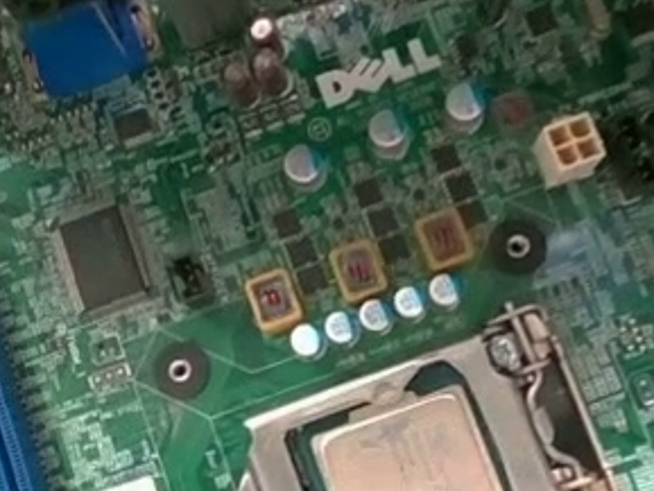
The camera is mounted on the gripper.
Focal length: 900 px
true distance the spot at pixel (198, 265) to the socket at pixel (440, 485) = 7 cm.
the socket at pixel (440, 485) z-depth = 17 cm.
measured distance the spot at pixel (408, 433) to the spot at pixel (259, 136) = 7 cm.
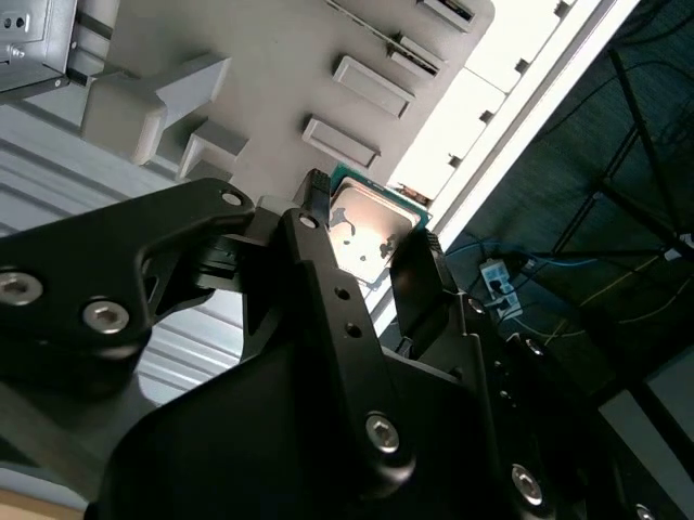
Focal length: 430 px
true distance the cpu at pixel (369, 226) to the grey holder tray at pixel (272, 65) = 20 cm.
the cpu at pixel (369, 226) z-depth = 15 cm.
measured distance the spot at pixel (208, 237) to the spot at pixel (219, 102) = 24 cm.
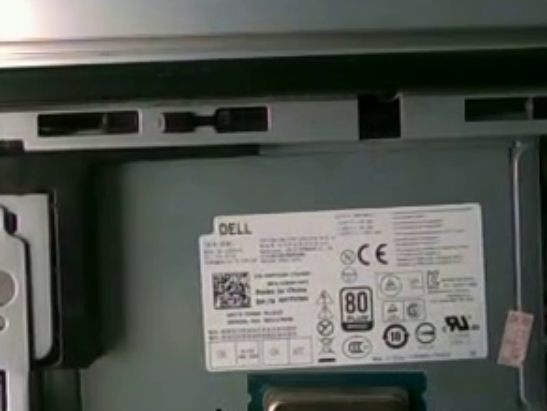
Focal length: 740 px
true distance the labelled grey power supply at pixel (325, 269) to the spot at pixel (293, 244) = 1 cm.
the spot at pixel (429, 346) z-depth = 20 cm.
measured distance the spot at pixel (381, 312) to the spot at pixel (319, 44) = 19 cm.
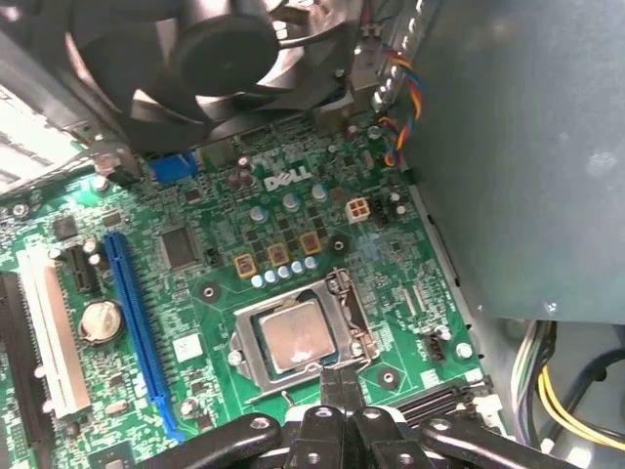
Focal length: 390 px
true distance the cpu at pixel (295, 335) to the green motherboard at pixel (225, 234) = 7 cm.
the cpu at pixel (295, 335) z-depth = 20 cm.
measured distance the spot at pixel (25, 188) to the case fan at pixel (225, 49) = 16 cm.
